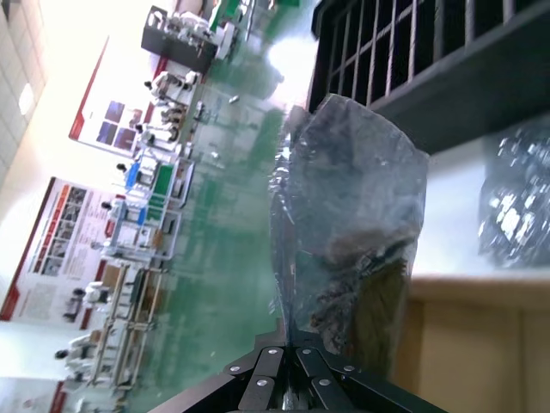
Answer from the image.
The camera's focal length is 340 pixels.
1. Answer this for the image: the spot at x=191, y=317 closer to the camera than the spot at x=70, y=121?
Yes.
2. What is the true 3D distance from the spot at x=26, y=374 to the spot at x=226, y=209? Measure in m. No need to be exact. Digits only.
5.2
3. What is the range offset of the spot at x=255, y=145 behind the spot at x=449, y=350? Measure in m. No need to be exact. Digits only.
3.4
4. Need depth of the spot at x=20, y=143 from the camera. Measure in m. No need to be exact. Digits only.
6.3
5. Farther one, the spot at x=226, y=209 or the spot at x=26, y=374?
spot at x=26, y=374
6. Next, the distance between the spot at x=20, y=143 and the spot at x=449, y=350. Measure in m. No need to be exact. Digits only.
7.9
